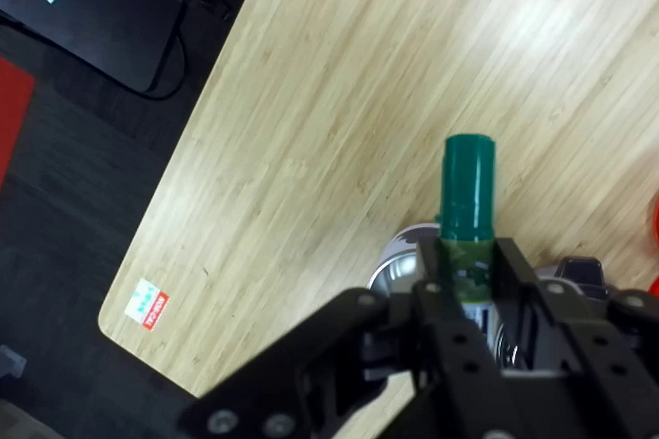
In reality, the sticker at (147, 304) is 3.7 cm wide.
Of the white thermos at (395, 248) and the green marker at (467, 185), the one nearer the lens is the green marker.
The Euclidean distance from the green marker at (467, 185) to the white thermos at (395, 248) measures 20.4 cm.
